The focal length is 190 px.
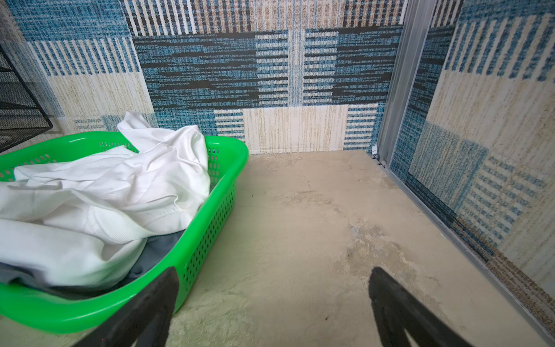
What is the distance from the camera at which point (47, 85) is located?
1.425 ft

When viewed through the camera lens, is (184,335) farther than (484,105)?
No

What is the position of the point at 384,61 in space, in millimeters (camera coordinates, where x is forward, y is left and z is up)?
(423, -239, 224)

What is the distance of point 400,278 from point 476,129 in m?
0.24

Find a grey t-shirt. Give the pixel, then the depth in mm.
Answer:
(159,249), 202 mm

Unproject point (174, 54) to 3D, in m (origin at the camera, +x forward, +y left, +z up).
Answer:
(0.414, 0.213, 0.232)

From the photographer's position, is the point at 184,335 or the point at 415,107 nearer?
the point at 184,335

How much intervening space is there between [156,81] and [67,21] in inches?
6.91

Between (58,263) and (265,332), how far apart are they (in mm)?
177

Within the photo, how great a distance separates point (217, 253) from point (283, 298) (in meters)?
0.10

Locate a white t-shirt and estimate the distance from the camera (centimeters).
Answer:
(105, 192), 23.6 centimeters

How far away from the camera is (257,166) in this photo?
0.45 metres

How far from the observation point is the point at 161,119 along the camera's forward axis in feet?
1.56

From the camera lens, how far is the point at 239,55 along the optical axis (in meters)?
0.42

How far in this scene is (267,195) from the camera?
35.8 cm

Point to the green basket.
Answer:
[216,216]

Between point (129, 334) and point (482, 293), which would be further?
point (482, 293)

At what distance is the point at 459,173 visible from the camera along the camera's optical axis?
1.041 feet

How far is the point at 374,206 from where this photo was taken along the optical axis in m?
0.33

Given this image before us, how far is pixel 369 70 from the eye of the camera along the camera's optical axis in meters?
0.43
